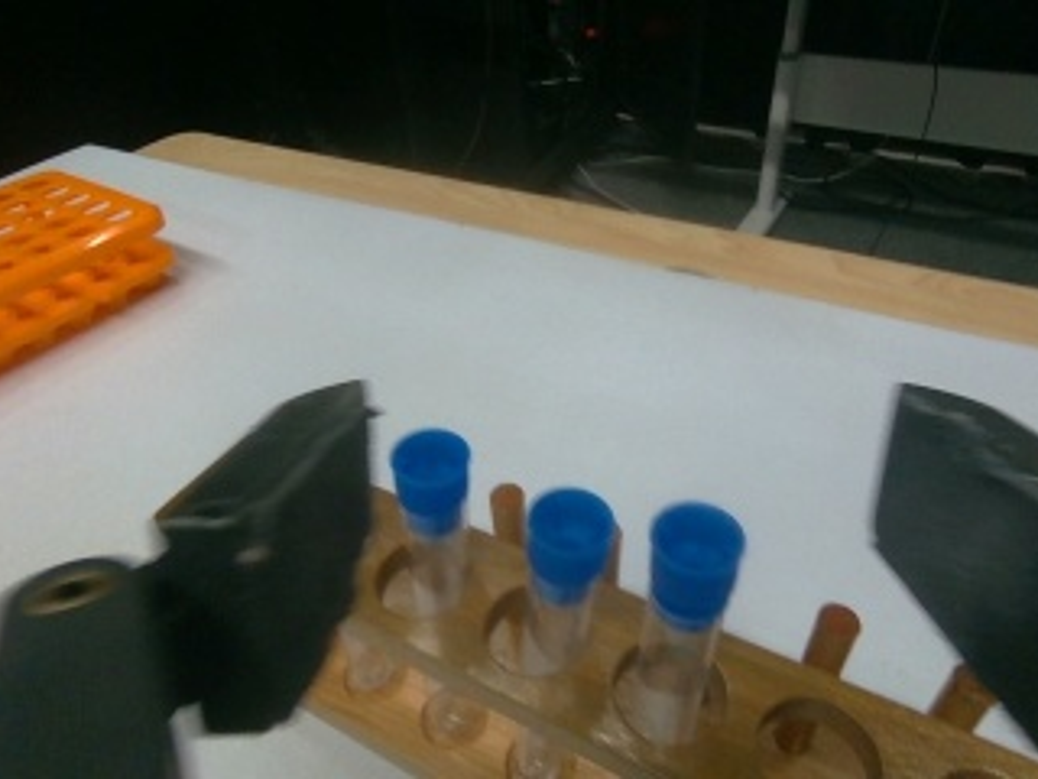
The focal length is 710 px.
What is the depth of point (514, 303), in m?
0.405
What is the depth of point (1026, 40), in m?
1.524
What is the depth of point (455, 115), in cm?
161.6
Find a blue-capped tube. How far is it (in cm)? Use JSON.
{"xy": [695, 530], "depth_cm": 12.4}
